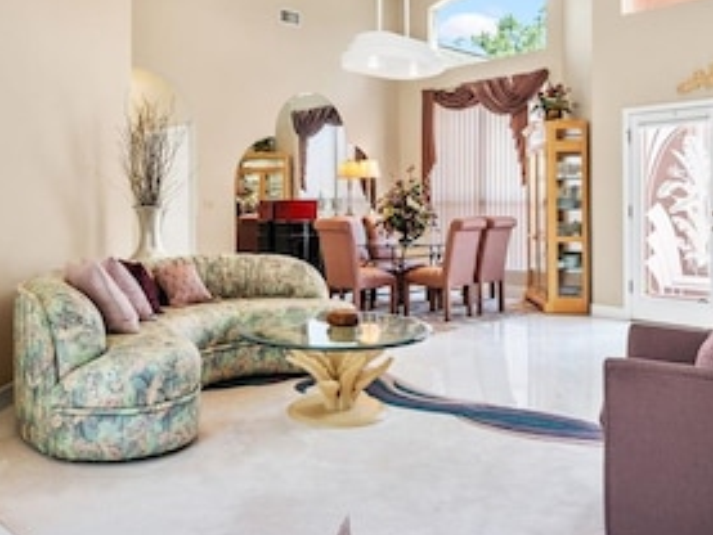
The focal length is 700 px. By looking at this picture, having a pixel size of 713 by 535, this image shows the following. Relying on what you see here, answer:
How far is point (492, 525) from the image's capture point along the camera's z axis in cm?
283

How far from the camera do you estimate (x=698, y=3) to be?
20.9 feet

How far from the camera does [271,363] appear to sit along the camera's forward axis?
4989 mm

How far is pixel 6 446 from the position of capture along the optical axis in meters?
3.52

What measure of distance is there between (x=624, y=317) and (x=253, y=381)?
4090mm

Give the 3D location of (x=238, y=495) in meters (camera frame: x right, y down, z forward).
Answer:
(-0.51, 0.93, 3.03)

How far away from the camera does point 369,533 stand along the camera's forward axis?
2738 millimetres

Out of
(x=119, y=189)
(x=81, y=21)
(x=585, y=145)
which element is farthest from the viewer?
(x=585, y=145)

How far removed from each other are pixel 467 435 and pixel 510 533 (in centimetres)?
106

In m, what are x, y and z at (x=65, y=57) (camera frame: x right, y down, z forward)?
(-2.07, -1.49, 4.68)

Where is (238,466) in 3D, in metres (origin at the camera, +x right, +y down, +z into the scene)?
(-0.56, 0.90, 3.34)

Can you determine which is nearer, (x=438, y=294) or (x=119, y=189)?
(x=119, y=189)

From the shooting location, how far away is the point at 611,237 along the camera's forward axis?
727 centimetres

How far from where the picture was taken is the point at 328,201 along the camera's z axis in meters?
10.5

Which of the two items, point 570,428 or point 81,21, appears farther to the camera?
point 81,21

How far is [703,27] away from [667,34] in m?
0.31

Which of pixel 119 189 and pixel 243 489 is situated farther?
pixel 119 189

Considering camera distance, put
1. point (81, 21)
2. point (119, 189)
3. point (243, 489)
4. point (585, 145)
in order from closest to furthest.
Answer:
point (243, 489) < point (81, 21) < point (119, 189) < point (585, 145)

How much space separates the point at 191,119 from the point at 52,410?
182 inches

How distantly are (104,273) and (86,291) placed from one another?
194mm

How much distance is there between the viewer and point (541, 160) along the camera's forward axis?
8.06 metres

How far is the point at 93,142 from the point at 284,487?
3315mm

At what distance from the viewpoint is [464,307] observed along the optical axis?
7893 millimetres
